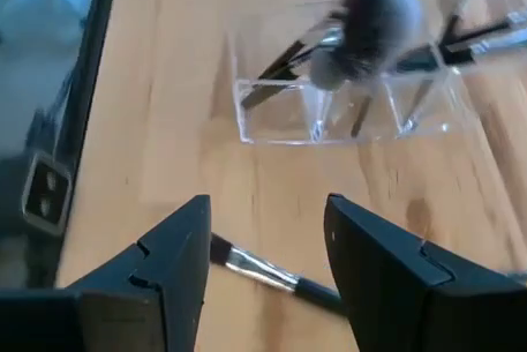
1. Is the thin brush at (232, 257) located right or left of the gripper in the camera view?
left
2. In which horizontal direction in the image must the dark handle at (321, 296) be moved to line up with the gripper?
left
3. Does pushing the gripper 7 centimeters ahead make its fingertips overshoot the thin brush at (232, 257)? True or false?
False
